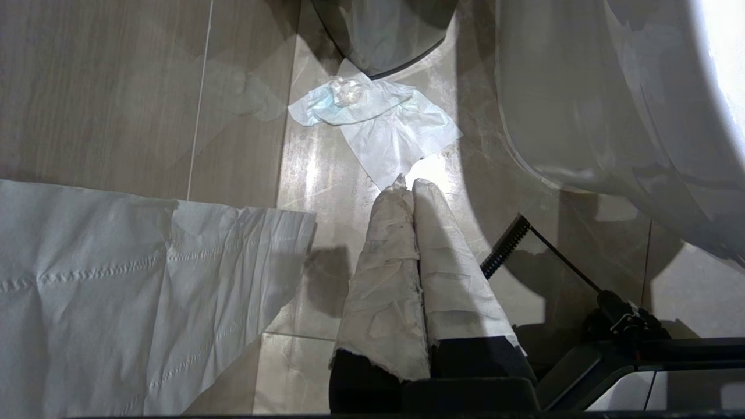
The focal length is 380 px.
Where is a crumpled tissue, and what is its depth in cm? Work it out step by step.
Pixel: (378, 123)
Edge pixels: (327, 82), (421, 157)
Size in pixels = √((421 - 327)² + (157 - 82)²) = 120 px
Physical size ≈ 20.3 cm
Depth = focal length × physical size / size in pixels = 380 × 20.3 / 120 = 64.3 cm
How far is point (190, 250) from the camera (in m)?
0.172
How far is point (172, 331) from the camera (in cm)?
16.9
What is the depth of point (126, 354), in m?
0.138
